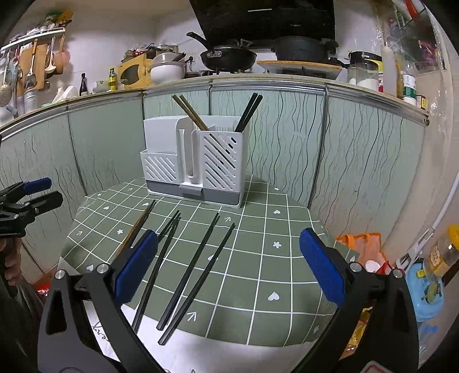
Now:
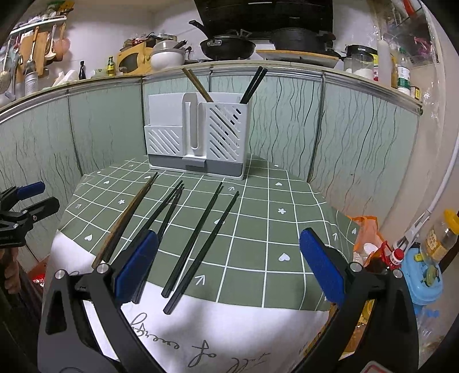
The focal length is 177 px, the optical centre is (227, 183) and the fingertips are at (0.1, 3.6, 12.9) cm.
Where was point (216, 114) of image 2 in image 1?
[211, 142]
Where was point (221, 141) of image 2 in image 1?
[216, 170]
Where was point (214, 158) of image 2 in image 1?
[210, 187]
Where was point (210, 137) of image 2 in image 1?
[206, 166]
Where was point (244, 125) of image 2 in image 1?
[240, 154]
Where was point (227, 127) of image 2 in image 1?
[223, 156]
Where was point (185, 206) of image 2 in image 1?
[181, 239]
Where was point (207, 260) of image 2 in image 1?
[199, 298]
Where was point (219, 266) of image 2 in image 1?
[210, 303]
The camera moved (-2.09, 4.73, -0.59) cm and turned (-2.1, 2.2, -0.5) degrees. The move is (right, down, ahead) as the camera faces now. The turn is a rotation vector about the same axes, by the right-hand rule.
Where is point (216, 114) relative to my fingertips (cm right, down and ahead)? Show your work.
In image 1: (211, 142)
Lens distortion: too large to triangulate
Depth by eye ≈ 32.8 cm
Right of the camera ≈ -2.2 cm
Down from the camera ≈ -13.6 cm
Offset = (right, down, depth) - fingertips = (-2.2, -13.6, 32.8) - (0.1, 3.6, 12.9) = (-2.3, -17.2, 19.9) cm
Would closing now pinch that exact spot? no
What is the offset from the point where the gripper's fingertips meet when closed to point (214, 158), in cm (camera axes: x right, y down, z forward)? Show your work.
In image 1: (210, 187)
Lens distortion: small
Corrected for the turn = (210, 187) rotated by (2.1, -2.2, 0.5) degrees = (203, 180)
Disparity in y = 180 - 158 = 22 px
Pixels from centre = 180 - 183 = -3 px
Depth = (focal length · move down - pixels from centre · move ahead) / disparity = (177 · 4.73 - (-3) · (-0.59)) / 22 = (837.21 - 1.77) / 22 = 835.44 / 22 = 38.0 cm
Right of the camera = (x - centre x) · depth / focal length = (214 - 227) · 38.0 / 177 = -2.8 cm
Down from the camera = (y - centre y) · depth / focal length = (158 - 183) · 38.0 / 177 = -5.4 cm
Offset = (right, down, depth) - fingertips = (-2.8, -5.4, 38.0) - (0.1, 3.6, 12.9) = (-2.9, -9.0, 25.1) cm
Would closing now pinch that exact spot? no
